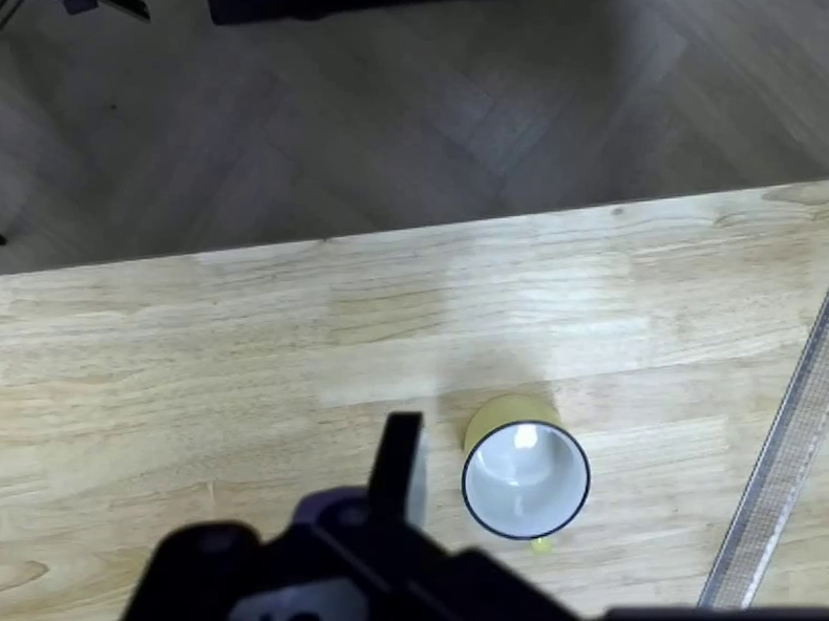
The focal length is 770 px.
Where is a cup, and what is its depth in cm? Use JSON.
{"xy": [526, 464], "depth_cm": 65.1}
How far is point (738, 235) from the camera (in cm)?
62.0
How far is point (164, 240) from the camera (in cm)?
125.6
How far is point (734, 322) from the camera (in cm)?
63.9
